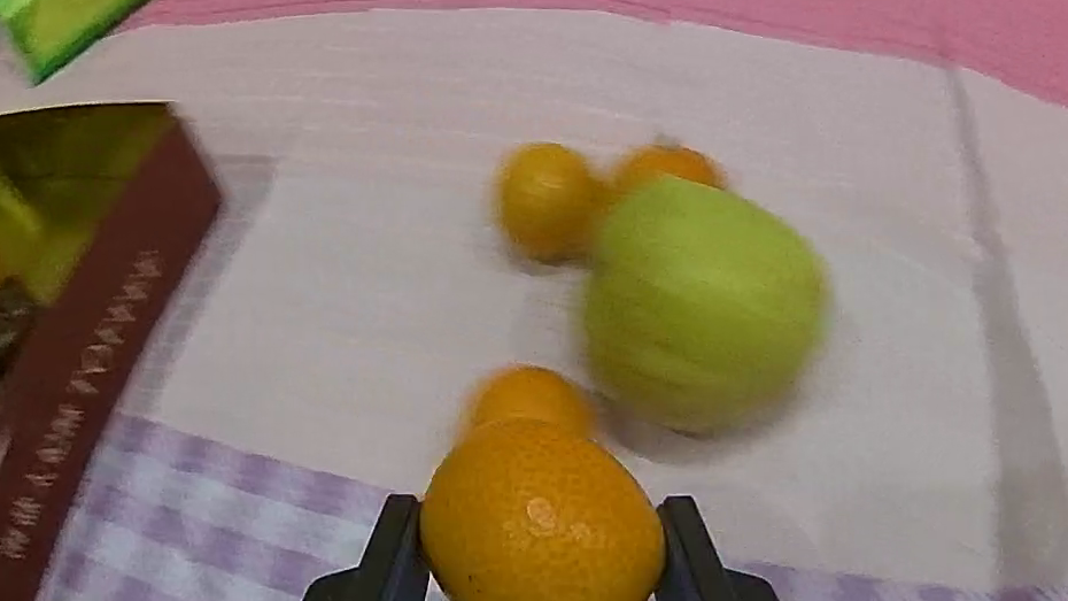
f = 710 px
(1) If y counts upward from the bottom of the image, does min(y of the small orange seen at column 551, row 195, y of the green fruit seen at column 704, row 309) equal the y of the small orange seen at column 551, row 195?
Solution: No.
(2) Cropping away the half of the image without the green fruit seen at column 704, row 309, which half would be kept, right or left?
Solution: Right.
